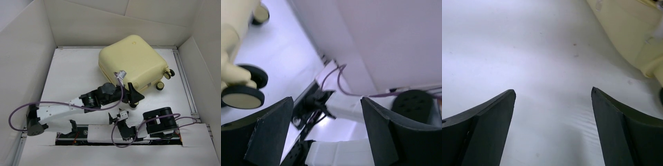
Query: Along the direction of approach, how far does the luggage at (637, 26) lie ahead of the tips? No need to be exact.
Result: 7 cm.
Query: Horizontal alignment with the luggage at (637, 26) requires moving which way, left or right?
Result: Right.
